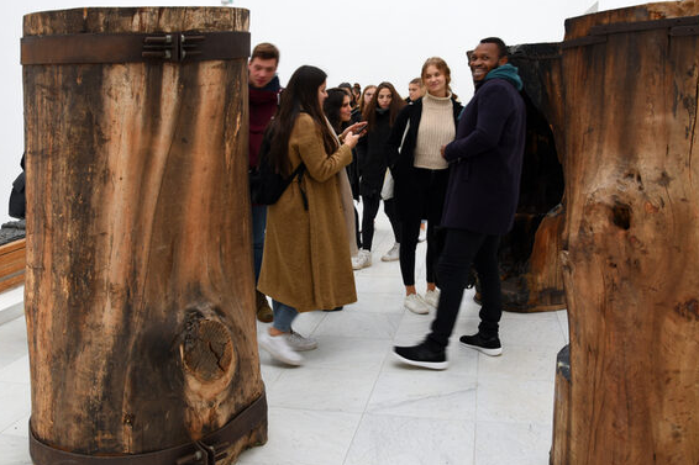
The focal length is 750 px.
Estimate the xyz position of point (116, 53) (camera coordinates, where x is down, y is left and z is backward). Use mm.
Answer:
(-542, 704, -2247)

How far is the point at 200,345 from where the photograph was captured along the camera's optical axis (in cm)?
251

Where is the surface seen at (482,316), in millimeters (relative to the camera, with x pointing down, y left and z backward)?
(437, -693, -3906)

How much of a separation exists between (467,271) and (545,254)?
116 cm

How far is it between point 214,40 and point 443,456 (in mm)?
1683

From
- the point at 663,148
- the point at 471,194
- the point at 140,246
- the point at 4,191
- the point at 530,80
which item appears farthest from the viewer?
the point at 4,191

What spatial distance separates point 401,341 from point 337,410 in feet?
3.33

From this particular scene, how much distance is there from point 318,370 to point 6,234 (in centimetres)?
272

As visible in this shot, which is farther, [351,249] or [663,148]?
[351,249]

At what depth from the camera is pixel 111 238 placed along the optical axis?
2.36 m

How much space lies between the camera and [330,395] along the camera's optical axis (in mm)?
3384

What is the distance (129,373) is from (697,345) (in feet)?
5.49

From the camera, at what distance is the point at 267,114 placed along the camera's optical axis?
4.12 meters

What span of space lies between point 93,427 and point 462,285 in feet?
5.91

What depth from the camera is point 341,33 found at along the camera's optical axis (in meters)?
11.1

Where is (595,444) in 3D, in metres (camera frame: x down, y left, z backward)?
(0.60, -0.69, -2.12)

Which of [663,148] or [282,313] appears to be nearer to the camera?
[663,148]

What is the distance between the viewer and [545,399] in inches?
130

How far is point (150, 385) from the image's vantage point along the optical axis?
243 cm

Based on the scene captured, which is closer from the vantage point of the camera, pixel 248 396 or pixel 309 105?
pixel 248 396

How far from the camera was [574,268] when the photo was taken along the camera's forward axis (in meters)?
2.13

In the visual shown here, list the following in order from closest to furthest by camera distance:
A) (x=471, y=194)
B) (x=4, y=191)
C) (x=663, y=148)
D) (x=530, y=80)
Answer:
1. (x=663, y=148)
2. (x=471, y=194)
3. (x=530, y=80)
4. (x=4, y=191)

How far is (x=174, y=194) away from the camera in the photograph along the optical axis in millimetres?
2413
